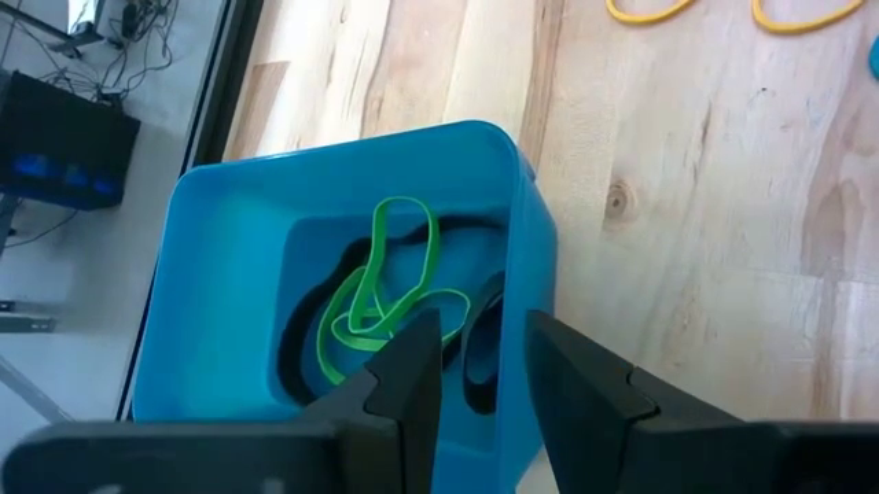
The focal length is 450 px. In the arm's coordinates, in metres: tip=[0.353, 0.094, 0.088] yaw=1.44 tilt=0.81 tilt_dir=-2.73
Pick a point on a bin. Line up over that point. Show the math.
Bin: at (345, 165)
Where the gripper would land: (566, 355)
Error right in the image: about -0.069 m
Error up in the image: about 0.075 m
Image right, in the arm's axes = (cos(yaw), sin(yaw)) = (cos(1.44), sin(1.44)) = (0.130, 0.991)
Image up, in the arm's axes = (-sin(yaw), cos(yaw)) = (-0.991, 0.130)
Move = error right * image right + error up * image up = -0.069 * (0.130, 0.991) + 0.075 * (-0.991, 0.130) = (-0.083, -0.059) m
New position = tip + move = (0.353, 0.094) + (-0.083, -0.059) = (0.270, 0.035) m
Length of the move = sqrt((-0.083)^2 + (-0.059)^2) = 0.102 m
Lined up to begin with (within 0.02 m)? 0.102 >= 0.02, so no
